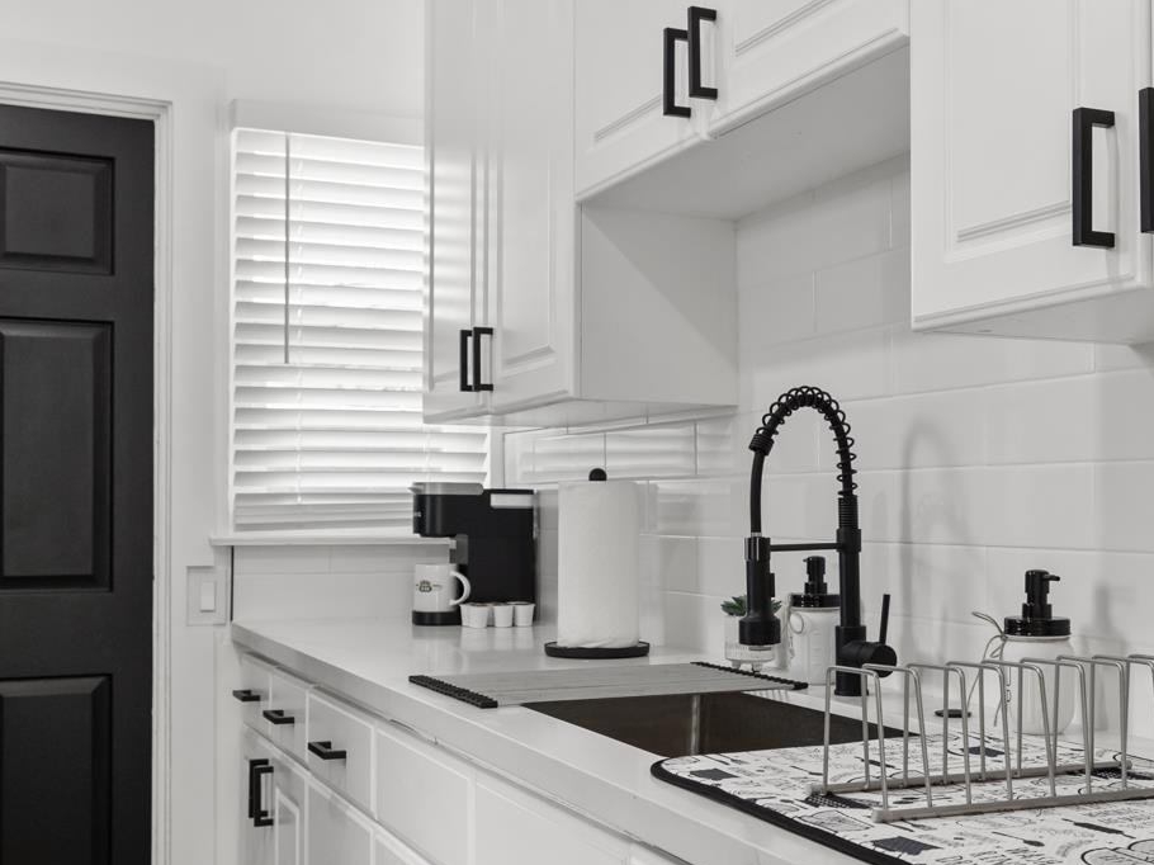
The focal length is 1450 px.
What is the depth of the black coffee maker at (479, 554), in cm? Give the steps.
Edge pixels: (412, 527), (536, 527)
Actual size ~ 27.1 cm
Size in the image = 536 - 412 = 124 px
Depth = focal length * actual size / size in the image = 1450 * 27.1 / 124 = 316.9 cm
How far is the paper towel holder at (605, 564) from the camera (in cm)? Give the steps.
Edge pixels: (601, 470), (595, 659)
Actual size ~ 33.5 cm
Size in the image = sqrt((601 - 595)**2 + (659 - 470)**2) = 189 px
Depth = focal length * actual size / size in the image = 1450 * 33.5 / 189 = 257.0 cm
